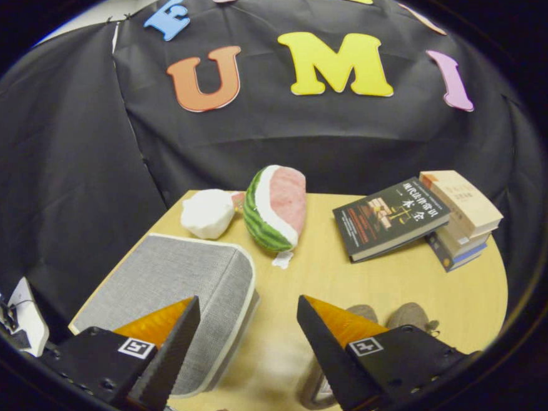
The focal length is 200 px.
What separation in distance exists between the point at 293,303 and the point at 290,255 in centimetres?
13.3

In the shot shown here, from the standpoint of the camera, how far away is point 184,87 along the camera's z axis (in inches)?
24.55

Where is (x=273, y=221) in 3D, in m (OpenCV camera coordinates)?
(0.000, 0.038, 0.414)

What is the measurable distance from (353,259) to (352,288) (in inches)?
2.96

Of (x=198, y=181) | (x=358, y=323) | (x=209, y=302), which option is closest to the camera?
(x=358, y=323)

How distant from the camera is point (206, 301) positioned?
193mm

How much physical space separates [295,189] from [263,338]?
388mm

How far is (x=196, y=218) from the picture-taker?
19.18 inches

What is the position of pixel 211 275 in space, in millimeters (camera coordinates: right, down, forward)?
(-74, 97, 222)

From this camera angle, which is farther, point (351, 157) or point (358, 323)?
point (351, 157)

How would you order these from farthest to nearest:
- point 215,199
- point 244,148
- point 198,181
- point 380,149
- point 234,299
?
point 198,181 → point 244,148 → point 380,149 → point 215,199 → point 234,299

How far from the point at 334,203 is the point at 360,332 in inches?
22.01

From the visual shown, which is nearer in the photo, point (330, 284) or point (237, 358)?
point (237, 358)

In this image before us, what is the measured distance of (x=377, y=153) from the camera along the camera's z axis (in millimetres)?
632

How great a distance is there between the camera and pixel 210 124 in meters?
0.713

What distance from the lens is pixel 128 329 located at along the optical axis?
70mm

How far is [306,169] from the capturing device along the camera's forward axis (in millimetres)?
745

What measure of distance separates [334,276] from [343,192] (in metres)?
0.459

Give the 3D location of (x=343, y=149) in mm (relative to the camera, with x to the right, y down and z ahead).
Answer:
(248, -228, 662)

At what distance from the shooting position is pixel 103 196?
679 mm

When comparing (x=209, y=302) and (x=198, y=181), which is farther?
(x=198, y=181)

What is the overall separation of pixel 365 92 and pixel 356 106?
0.069 metres

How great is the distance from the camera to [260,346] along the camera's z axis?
0.266 meters
